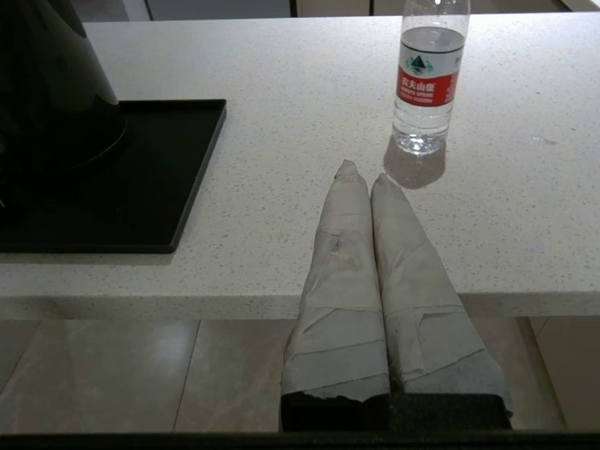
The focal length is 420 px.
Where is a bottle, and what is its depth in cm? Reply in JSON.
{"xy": [421, 59], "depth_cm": 38.7}
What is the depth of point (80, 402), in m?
1.089
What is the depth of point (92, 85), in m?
0.418
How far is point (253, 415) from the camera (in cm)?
106.0
